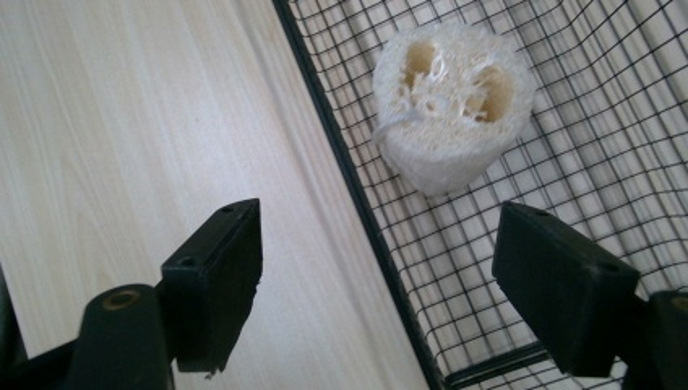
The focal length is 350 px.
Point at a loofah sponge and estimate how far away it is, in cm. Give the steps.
Pixel: (451, 78)
Edge pixels: (385, 157), (504, 38)
Size in pixels = √((504 − 385)² + (157 − 38)²) = 168 px
True size ≈ 6.5 cm
Distance from the camera = focal length × true size ÷ size in pixels = 350 × 6.5 ÷ 168 = 13.5 cm
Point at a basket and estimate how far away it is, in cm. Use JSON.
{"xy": [593, 166], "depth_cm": 19.9}
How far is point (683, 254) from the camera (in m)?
0.190
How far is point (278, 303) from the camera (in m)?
0.220
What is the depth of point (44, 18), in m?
0.255
